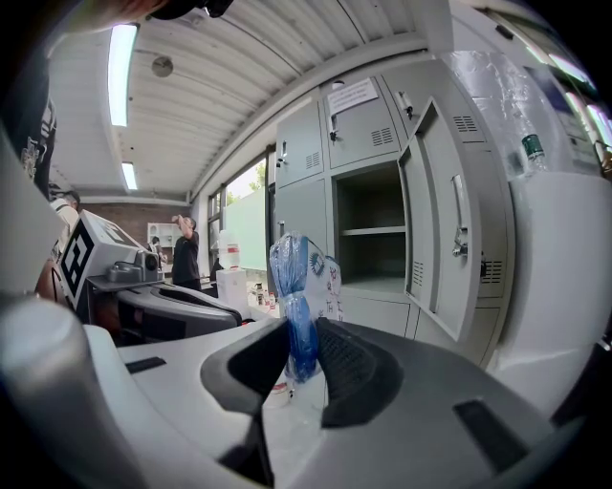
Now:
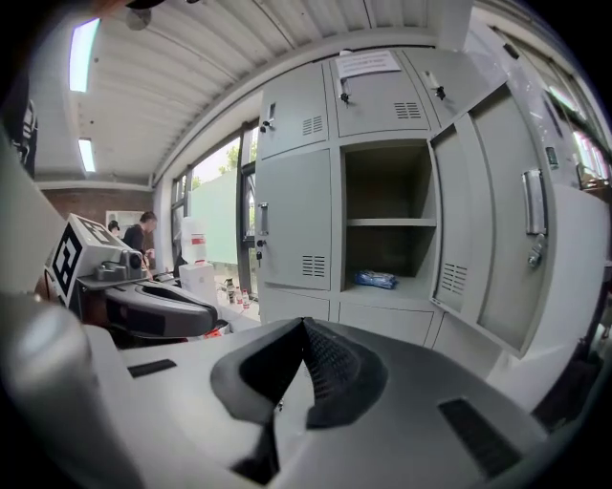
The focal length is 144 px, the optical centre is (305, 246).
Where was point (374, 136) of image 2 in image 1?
[355, 165]
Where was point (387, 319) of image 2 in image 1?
[371, 309]
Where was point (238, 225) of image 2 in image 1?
[267, 236]
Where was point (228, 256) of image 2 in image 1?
[259, 263]
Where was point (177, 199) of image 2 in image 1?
[213, 213]
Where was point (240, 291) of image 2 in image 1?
[268, 294]
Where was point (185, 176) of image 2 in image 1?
[219, 193]
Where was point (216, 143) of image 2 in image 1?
[245, 164]
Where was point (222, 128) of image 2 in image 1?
[249, 151]
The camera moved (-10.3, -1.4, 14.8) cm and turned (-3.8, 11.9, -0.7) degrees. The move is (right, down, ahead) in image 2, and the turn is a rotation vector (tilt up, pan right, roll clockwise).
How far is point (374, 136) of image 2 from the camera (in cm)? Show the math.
Match in image 1: (355, 165)
Lens distortion: too large to triangulate
Estimated depth: about 31.5 cm
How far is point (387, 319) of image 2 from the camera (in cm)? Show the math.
Match in image 1: (371, 309)
Lens distortion: too large to triangulate
Estimated depth: about 33.8 cm
